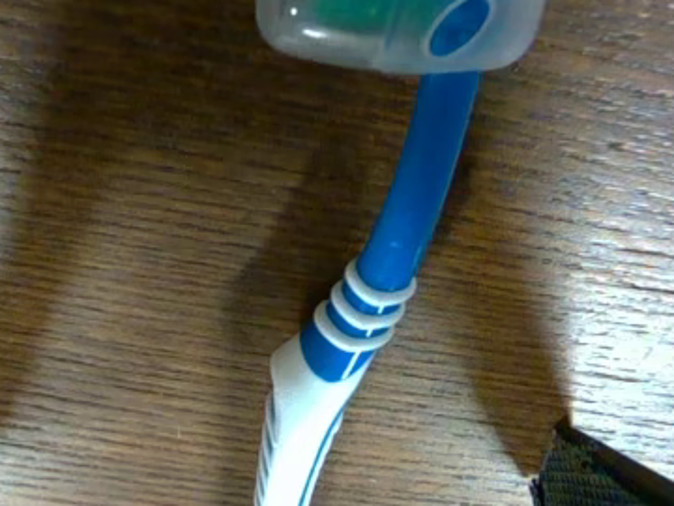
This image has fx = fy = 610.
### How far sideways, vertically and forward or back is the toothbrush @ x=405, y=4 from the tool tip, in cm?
Move the gripper 1.4 cm to the right, 6.8 cm up and 1.2 cm back.

